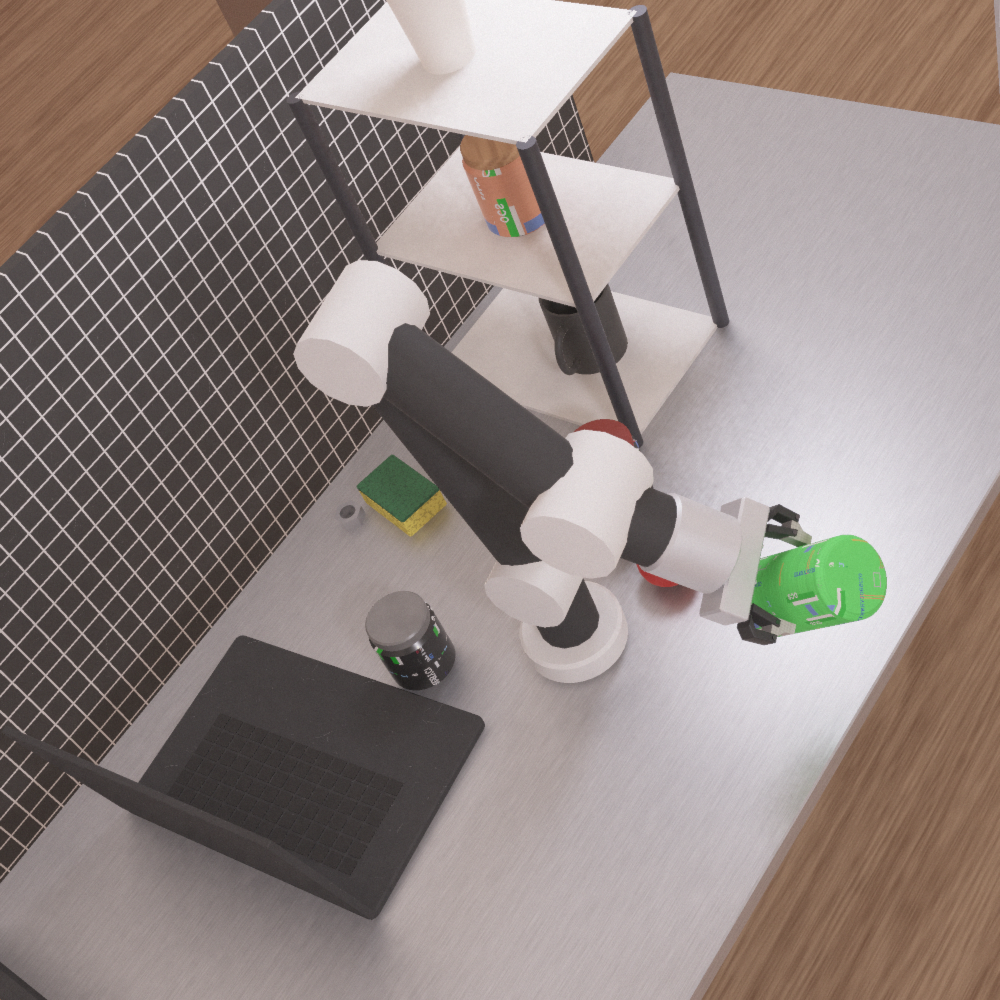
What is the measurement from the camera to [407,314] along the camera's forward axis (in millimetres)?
1298

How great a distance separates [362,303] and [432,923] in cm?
62.2

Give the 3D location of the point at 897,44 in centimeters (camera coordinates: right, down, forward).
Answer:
(94.1, -107.8, 350.9)

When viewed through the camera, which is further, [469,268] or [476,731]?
[469,268]

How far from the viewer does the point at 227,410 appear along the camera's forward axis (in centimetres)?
202.4

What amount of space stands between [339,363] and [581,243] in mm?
493

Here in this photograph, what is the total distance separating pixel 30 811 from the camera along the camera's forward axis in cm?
196.2

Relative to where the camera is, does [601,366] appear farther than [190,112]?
No

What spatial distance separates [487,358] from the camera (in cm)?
194.6

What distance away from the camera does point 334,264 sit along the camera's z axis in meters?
2.102

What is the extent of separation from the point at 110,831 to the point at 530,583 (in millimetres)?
583

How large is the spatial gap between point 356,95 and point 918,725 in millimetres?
1418

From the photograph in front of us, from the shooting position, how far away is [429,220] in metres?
1.791

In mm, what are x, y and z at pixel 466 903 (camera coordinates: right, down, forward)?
(-33, 401, 1472)

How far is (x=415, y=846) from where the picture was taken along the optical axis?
4.996 ft

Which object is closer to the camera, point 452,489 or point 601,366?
point 452,489

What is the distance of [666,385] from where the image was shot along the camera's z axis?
181.8 cm
